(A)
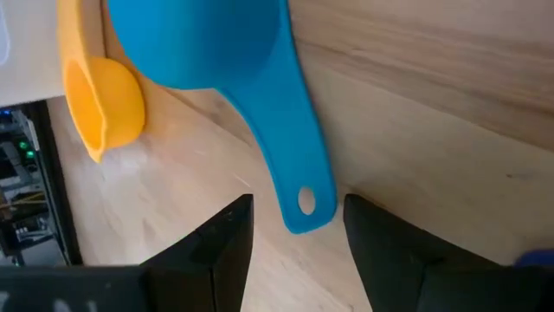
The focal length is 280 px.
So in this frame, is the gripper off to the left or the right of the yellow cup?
Right.

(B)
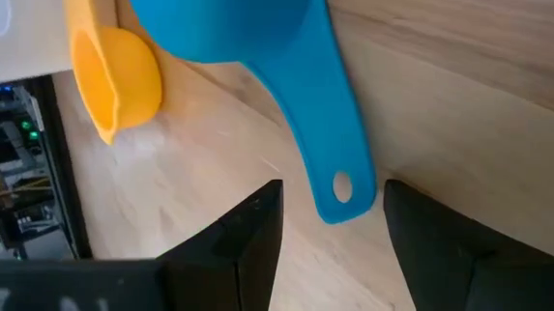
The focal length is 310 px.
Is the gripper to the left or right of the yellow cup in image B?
Right.

